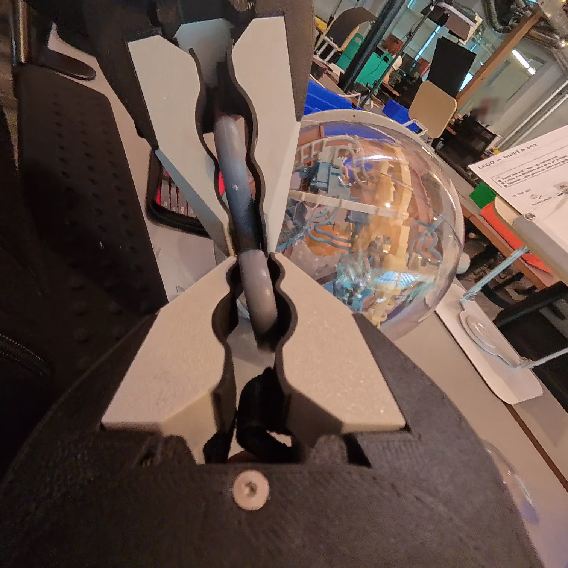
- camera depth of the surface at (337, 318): 93mm
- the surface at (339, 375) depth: 76mm
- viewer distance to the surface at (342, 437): 64mm
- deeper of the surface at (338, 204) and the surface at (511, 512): the surface at (338, 204)
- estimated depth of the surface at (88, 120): 338mm
